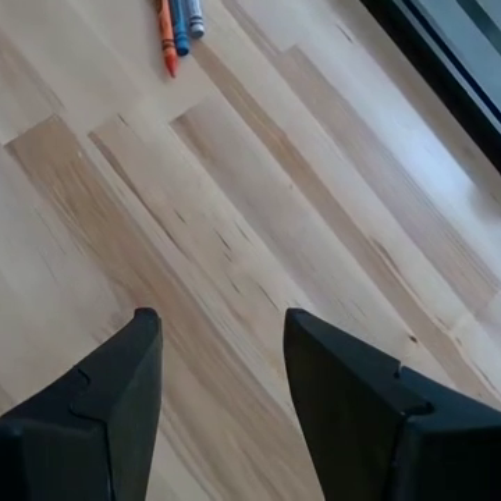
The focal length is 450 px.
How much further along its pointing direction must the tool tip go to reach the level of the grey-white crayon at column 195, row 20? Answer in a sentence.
The forward distance from the fingertips along the gripper's pointing direction to the grey-white crayon at column 195, row 20 is 23.4cm.

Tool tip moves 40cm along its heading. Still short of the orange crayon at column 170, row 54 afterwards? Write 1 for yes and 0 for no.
0

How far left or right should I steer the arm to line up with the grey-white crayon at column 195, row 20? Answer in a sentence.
The lateral offset of the grey-white crayon at column 195, row 20 from the gripper fingertips is 0.5cm left.

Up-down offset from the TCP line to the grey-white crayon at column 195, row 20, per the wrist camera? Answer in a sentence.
In the wrist camera image, the vertical offset of the grey-white crayon at column 195, row 20 from the gripper's pointing line is 9.4cm up.

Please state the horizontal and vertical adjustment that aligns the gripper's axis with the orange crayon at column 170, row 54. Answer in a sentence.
The lateral and vertical move bringing the gripper in line with the orange crayon at column 170, row 54 is 2.2cm left and 7.2cm up.

